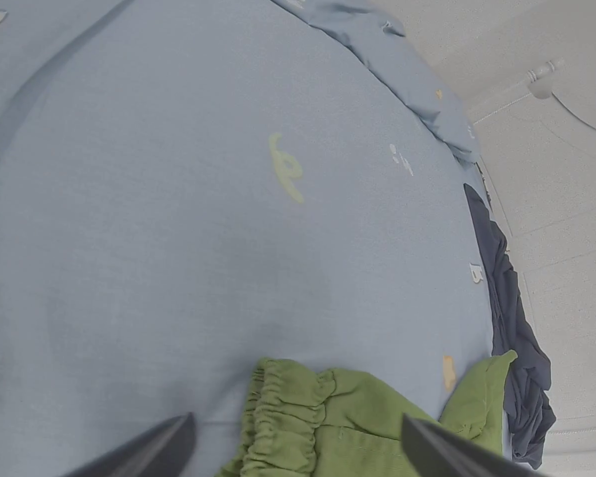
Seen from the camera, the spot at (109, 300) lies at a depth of 7.3 cm.
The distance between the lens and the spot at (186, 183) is 11.1 cm.
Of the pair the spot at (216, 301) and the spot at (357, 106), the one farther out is the spot at (357, 106).
